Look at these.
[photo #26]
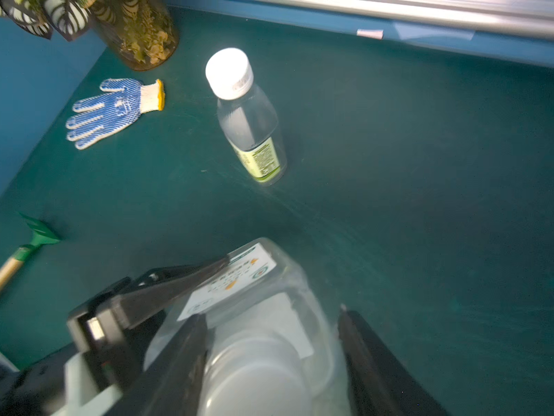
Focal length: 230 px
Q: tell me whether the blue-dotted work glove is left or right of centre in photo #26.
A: left
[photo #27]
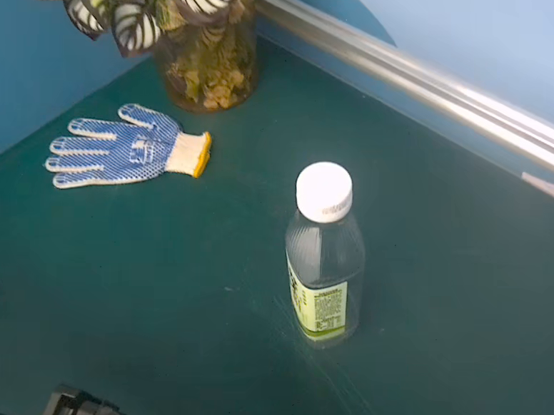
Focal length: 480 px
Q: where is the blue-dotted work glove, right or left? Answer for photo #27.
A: left
